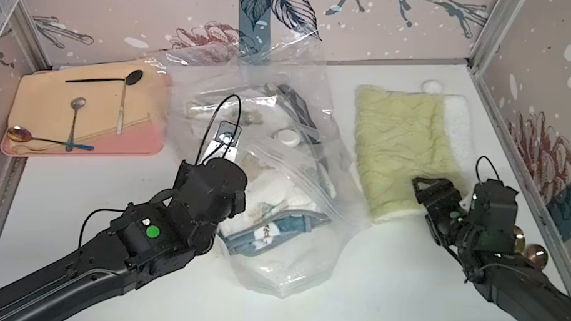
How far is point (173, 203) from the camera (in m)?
0.561
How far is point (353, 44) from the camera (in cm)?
123.5
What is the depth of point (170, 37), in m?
1.230
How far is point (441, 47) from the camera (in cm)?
125.3
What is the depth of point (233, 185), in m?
0.546
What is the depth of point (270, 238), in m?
0.861
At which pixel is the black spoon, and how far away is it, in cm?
(135, 76), 119.4 cm
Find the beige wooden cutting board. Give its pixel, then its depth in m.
(70, 103), 1.150 m
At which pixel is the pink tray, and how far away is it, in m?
(124, 110), 1.130 m
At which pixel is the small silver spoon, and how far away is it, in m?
(77, 103), 1.154 m
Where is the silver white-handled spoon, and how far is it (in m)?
(132, 79), 1.194 m
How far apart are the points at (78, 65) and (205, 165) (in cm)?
82.7
